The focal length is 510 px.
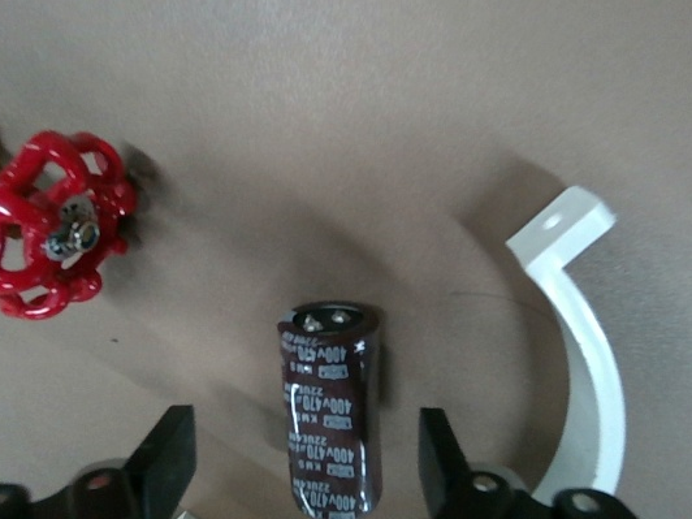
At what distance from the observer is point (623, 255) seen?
0.154 m

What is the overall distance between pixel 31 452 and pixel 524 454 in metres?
0.178

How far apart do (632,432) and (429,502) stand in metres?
0.079

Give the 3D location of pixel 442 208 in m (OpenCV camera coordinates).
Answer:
(0.029, -0.015, 0.153)

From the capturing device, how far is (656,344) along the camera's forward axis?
0.161 m

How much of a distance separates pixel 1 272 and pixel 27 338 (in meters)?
0.070

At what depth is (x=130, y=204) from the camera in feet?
0.470

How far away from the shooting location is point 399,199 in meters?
0.152

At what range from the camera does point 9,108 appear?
0.491 ft

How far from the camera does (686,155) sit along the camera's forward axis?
0.476ft

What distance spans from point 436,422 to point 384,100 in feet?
0.306

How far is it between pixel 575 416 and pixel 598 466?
1.8 cm

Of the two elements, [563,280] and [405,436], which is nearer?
[563,280]

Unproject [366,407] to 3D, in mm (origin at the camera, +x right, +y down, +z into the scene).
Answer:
(6, 43, 147)

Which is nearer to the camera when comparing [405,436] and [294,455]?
[294,455]

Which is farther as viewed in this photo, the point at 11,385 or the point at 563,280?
the point at 11,385

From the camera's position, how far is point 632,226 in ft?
0.497

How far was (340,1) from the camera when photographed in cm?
13.8

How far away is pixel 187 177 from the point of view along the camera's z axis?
6.03 inches

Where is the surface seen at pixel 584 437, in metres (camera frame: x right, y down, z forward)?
(0.074, 0.056, 0.158)

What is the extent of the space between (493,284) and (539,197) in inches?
1.17
